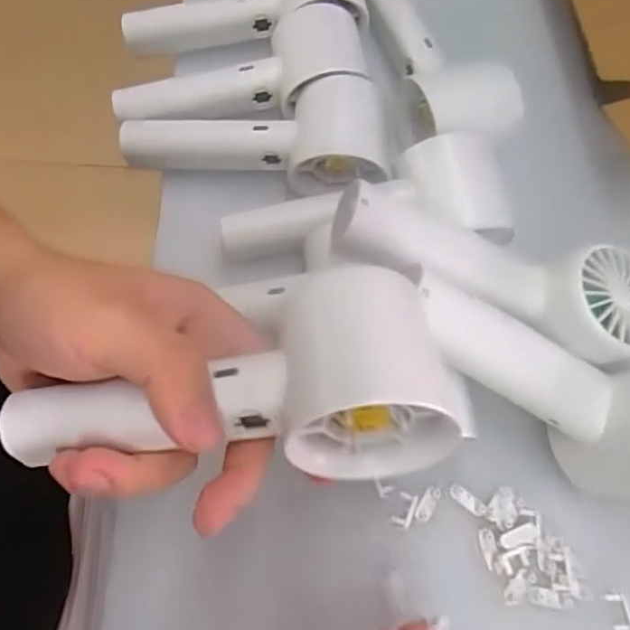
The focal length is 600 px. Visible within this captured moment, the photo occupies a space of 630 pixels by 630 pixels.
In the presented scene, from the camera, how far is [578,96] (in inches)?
14.63

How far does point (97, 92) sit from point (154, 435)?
7.347 feet

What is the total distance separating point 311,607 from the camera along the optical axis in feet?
1.06

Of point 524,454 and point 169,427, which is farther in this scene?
point 524,454

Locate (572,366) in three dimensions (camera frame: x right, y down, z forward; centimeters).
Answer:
(11.2, 2.0, 28.4)

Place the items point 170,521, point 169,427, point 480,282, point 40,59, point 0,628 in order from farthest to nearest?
point 40,59
point 0,628
point 170,521
point 480,282
point 169,427

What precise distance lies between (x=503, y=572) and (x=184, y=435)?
0.629ft

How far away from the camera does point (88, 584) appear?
17.31 inches

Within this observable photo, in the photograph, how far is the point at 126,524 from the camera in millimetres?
319

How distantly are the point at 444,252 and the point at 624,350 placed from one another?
9.2 centimetres

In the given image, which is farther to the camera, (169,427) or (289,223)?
(289,223)

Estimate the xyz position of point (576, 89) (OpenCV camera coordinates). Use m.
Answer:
(0.162, -0.144, 0.375)

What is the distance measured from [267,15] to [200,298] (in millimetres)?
229

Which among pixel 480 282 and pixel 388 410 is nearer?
pixel 388 410

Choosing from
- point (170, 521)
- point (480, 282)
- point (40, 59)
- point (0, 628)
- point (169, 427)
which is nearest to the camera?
point (169, 427)

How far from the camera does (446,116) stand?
0.33 m

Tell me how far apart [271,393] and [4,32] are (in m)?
2.33

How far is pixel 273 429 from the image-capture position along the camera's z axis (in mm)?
227

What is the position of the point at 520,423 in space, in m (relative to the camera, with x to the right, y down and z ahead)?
(0.105, 0.054, 0.340)

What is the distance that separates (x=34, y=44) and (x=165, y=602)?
2239mm

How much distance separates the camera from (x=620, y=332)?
28.9 centimetres

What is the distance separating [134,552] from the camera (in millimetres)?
318

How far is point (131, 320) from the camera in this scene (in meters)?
0.20
